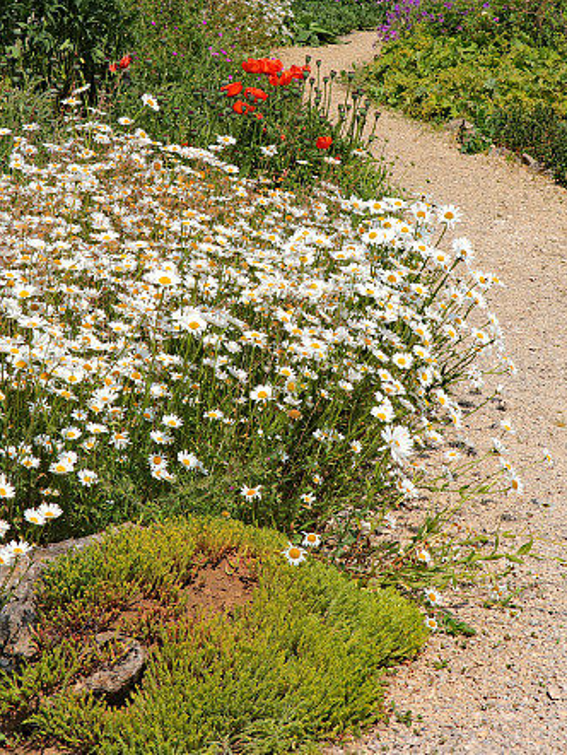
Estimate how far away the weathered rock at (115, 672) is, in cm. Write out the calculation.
Endpoints: (126, 636), (100, 697)
Real span ≈ 17.4 cm
Apparent span = √((126 - 100)² + (697 - 636)²) = 66 px
Focal length ≈ 990 px
Distance = focal length · real span / apparent span = 990 · 17.4 / 66 = 261.0 cm
